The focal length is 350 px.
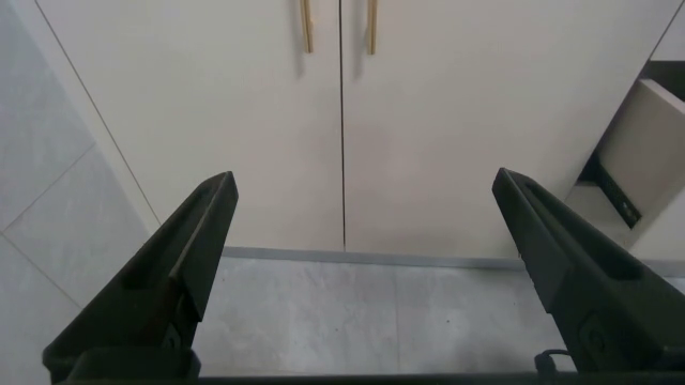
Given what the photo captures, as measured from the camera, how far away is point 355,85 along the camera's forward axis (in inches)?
19.55

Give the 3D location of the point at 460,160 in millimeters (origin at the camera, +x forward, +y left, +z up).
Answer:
(574, -201, 58)

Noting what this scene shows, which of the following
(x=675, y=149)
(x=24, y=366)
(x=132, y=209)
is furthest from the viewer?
(x=132, y=209)

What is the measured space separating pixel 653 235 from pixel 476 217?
0.257m

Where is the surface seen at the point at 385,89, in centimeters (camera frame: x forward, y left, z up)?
(49.7, -6.8, 15.2)

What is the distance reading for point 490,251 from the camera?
72.6 centimetres

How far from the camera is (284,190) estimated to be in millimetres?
648

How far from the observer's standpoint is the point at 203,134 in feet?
1.878

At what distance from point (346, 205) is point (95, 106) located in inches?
17.48

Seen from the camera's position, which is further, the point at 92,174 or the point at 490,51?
the point at 92,174

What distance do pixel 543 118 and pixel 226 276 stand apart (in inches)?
28.69

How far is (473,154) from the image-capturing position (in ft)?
1.850

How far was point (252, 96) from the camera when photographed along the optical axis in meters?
0.520

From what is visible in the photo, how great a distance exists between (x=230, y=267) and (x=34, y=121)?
489 millimetres

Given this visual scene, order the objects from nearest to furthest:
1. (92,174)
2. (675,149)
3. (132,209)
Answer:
(675,149)
(92,174)
(132,209)

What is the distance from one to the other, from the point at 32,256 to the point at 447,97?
0.643 metres

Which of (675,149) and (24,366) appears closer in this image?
(675,149)

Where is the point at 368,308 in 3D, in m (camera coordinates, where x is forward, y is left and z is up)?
(0.776, -0.068, -0.250)

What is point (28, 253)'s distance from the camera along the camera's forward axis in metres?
0.502

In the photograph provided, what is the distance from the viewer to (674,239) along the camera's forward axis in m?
0.472

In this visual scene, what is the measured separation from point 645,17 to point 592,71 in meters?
0.072

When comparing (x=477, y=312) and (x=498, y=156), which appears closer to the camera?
(x=498, y=156)

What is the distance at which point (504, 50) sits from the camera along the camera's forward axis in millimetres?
449
